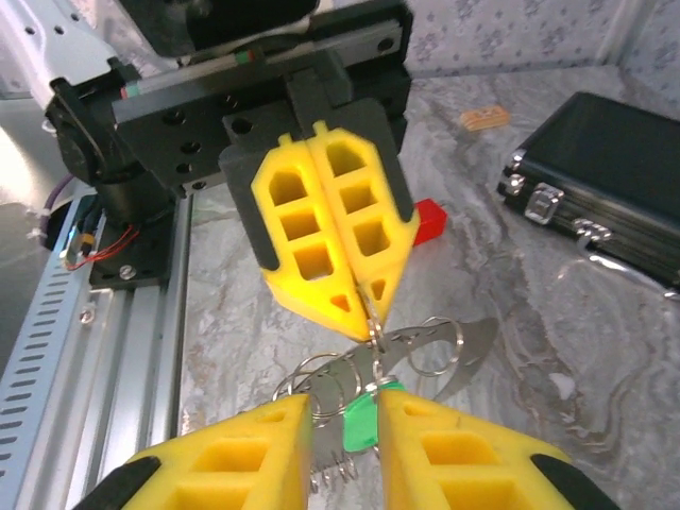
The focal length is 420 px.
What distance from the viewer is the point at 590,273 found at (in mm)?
397

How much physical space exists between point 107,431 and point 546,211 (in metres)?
0.424

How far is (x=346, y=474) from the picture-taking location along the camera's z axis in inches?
10.85

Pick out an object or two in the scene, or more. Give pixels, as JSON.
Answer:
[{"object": "green key", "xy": [362, 422]}]

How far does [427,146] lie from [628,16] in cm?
48.1

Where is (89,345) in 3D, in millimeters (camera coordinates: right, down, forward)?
(-207, 74, 339)

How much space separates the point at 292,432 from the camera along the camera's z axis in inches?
2.84

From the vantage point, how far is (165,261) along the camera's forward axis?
39.1 cm

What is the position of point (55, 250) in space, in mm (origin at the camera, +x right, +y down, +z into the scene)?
(-287, -5, 413)

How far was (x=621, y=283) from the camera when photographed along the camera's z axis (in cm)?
39.0

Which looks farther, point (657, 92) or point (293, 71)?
point (657, 92)

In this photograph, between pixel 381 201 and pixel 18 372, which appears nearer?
pixel 381 201

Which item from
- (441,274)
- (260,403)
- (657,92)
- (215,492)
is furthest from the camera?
(657,92)

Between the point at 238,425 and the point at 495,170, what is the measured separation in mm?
498

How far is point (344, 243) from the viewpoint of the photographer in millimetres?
124

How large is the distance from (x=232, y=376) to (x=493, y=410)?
0.200m

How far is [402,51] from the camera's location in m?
0.152

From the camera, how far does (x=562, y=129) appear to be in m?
0.447
